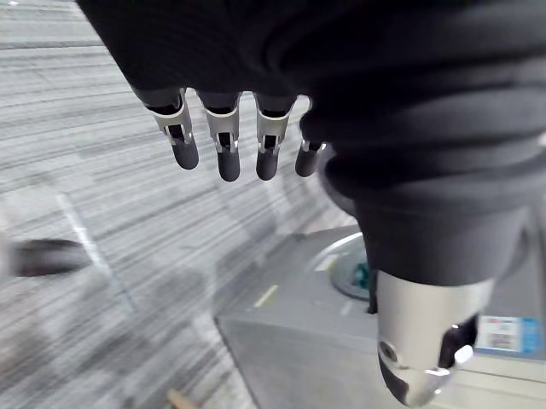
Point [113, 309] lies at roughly 552 mm from the camera.
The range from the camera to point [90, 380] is 503 mm.
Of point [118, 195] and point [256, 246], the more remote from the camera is point [256, 246].
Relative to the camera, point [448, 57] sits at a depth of 59 mm.
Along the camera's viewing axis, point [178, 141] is 160 mm out.
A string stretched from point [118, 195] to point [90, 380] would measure 382 mm.
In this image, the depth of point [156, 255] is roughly 629 mm.
